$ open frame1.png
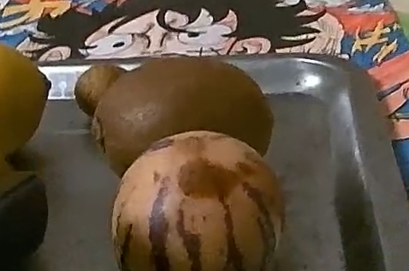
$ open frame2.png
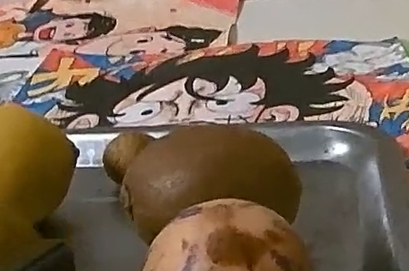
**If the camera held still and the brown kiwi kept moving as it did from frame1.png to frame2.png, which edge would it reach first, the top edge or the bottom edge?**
the bottom edge

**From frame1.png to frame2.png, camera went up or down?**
up

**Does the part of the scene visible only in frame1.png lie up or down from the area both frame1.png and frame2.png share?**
down

